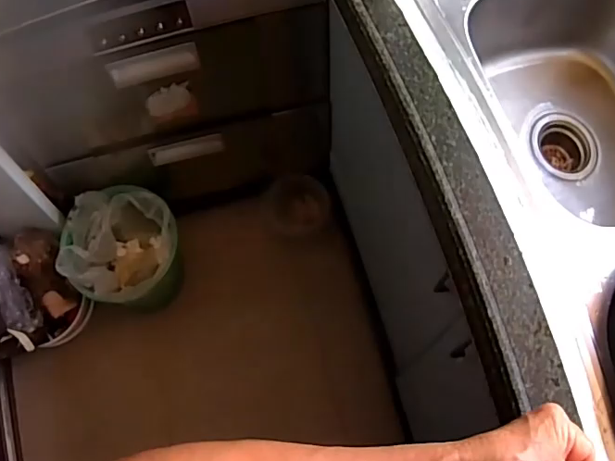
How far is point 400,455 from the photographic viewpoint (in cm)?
31.1

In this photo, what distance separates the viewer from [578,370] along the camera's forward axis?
479 mm

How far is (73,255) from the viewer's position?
1.12 meters

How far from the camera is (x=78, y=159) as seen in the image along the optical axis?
3.406 feet

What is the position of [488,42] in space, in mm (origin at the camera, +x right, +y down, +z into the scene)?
(285, -282, 813)

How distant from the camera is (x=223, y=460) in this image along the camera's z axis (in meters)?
0.31

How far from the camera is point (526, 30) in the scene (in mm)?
803

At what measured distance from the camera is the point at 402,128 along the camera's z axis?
0.58 metres

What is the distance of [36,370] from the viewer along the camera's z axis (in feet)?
4.16

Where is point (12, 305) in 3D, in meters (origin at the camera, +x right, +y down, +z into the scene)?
(-0.654, 0.175, 1.146)

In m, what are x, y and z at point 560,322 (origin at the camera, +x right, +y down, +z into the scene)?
(0.244, 0.088, 0.502)

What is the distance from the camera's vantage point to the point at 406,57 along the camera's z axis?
2.000 feet
